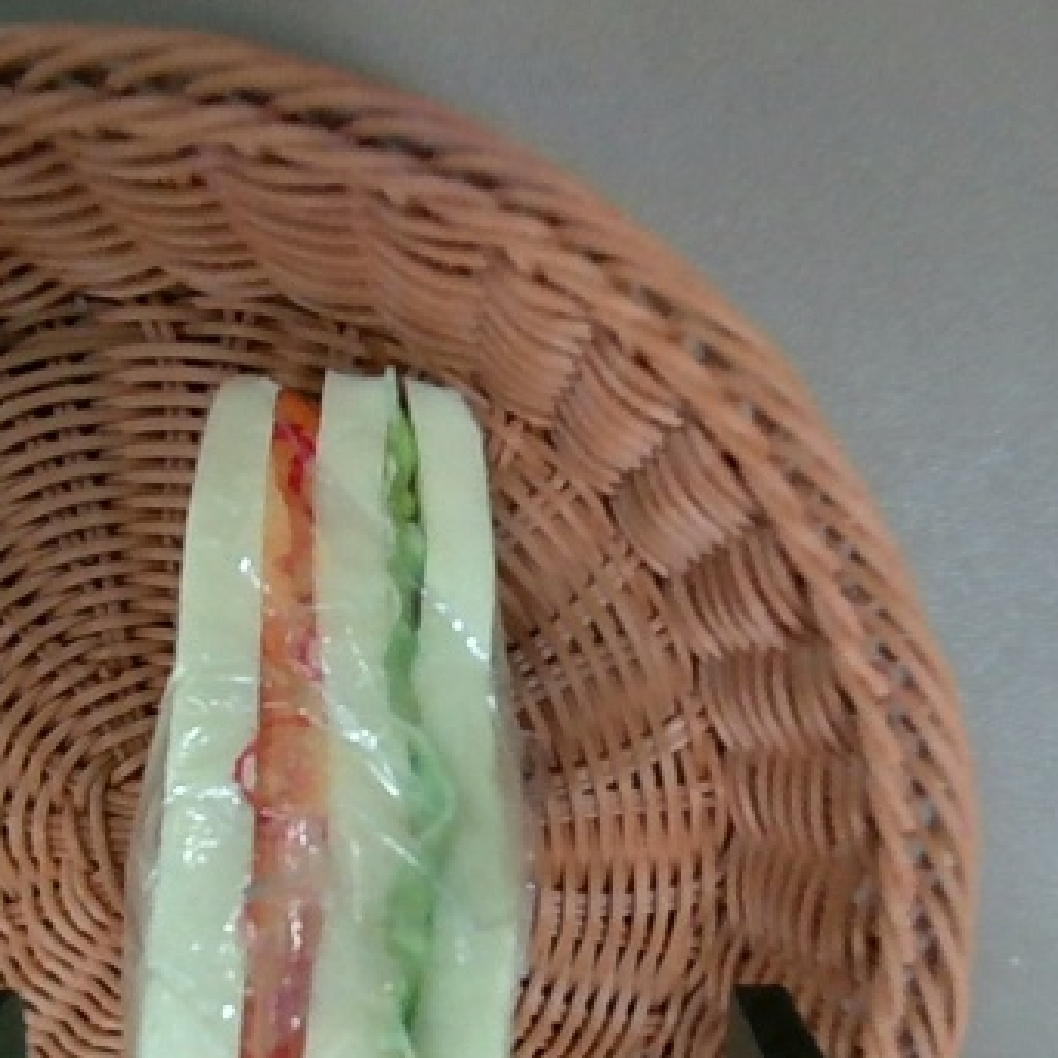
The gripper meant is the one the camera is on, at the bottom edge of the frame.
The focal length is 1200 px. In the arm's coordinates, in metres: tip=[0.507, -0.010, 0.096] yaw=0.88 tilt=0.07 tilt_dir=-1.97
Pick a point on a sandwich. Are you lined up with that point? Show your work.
Sandwich: pixel (323, 867)
Where the gripper would land: (439, 1028)
Error right in the picture ≈ -0.014 m
Error up in the picture ≈ 0.025 m
Picture right, in the arm's axes = (cos(yaw), sin(yaw)) = (cos(0.88), sin(0.88)) = (0.637, 0.771)
Picture up, in the arm's axes = (-sin(yaw), cos(yaw)) = (-0.771, 0.637)
Move = error right * picture right + error up * picture up = -0.014 * (0.637, 0.771) + 0.025 * (-0.771, 0.637) = (-0.028, 0.005) m
Goal = tip + move = (0.507, -0.010) + (-0.028, 0.005) = (0.479, -0.005) m
Distance to move = sqrt((-0.028)^2 + 0.005^2) = 0.028 m
Lined up (within 0.02 m)? 0.028 >= 0.02, so no
